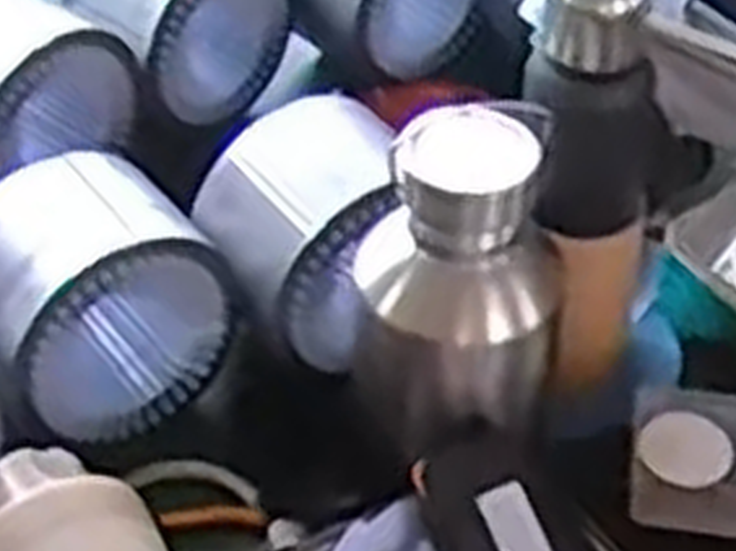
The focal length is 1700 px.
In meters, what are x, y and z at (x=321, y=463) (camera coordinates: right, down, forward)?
(-0.030, 0.117, 1.072)

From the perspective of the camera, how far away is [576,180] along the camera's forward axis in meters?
1.00

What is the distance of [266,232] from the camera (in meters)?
1.09

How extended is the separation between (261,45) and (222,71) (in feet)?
0.14

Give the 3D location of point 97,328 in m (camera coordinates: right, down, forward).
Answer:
(-0.161, 0.031, 1.009)

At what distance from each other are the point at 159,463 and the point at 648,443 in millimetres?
302

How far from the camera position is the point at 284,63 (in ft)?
4.49

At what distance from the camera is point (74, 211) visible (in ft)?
3.37

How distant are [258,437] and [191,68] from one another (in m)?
0.31

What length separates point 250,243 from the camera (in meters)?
1.10

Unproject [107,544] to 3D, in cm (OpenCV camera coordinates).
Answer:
(-13.5, 14.0, 88.9)

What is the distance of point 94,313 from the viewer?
100.1 cm

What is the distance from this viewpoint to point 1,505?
892 mm

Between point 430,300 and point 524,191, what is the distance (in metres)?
0.09

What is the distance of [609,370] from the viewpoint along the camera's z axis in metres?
1.15

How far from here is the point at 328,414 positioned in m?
1.09

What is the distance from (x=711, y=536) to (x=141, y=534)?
0.34 meters
